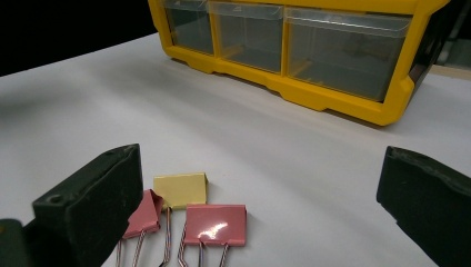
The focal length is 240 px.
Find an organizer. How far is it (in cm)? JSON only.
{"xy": [339, 52], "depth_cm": 24.6}
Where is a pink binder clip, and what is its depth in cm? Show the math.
Pixel: (217, 221)
Opposite edges: (183, 235), (244, 235)
Span in the image = 244 - 183 = 61 px
Real span: about 4.2 cm
Depth = focal length * real span / span in the image = 240 * 4.2 / 61 = 16.5 cm
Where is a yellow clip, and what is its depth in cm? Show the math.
Pixel: (182, 188)
Opposite edges: (157, 193), (206, 189)
Span in the image = sqrt((206 - 157)^2 + (193 - 189)^2) = 49 px
Real span: about 3.8 cm
Depth = focal length * real span / span in the image = 240 * 3.8 / 49 = 18.6 cm
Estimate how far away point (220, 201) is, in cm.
19.2
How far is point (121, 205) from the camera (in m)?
0.074
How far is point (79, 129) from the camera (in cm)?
29.2
